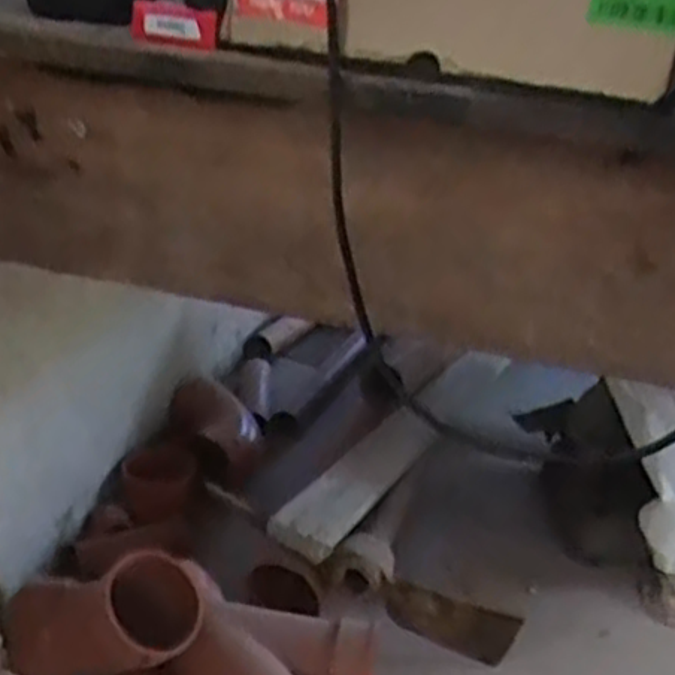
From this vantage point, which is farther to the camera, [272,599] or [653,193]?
[272,599]

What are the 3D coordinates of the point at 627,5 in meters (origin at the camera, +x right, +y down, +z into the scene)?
(0.155, -0.178, 0.529)

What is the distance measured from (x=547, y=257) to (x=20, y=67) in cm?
36.5

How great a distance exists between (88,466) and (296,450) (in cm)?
47.7

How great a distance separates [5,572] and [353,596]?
42.7cm

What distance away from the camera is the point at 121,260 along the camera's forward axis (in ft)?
2.264

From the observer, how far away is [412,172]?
0.600 meters

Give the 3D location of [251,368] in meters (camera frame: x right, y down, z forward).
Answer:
(-0.175, 0.063, 1.999)

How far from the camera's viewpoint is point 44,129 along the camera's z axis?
0.663 metres

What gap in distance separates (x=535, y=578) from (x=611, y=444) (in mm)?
236

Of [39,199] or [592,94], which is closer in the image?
[592,94]

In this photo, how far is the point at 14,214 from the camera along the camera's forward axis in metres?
0.698

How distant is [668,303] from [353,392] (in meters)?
1.023

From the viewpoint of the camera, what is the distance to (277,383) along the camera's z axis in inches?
78.73

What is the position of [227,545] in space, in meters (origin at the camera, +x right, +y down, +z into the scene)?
(-0.147, 0.279, 1.304)

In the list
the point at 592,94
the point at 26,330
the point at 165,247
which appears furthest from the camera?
the point at 26,330

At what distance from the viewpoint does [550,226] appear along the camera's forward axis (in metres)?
0.619

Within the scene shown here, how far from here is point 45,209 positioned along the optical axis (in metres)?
0.690

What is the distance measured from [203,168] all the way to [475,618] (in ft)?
2.537

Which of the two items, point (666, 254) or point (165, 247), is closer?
point (666, 254)

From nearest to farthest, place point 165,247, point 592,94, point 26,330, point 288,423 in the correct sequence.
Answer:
point 592,94, point 165,247, point 26,330, point 288,423

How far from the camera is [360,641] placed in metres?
1.133

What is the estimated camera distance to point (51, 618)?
108.6cm
